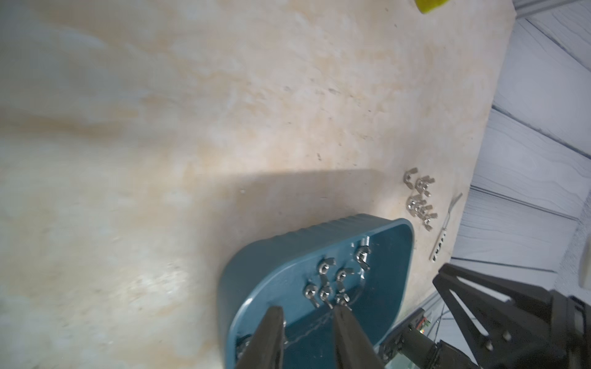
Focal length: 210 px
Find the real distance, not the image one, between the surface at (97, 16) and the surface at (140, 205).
It's about 9.9 centimeters.
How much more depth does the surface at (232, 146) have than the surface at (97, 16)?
5.7 centimeters farther.
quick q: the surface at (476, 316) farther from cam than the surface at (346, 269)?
nope
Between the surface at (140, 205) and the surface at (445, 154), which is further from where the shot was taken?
That would be the surface at (445, 154).
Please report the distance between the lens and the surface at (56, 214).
Depth: 11.5 centimeters.
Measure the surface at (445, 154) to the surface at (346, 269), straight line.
Looks like 33.4 centimeters.
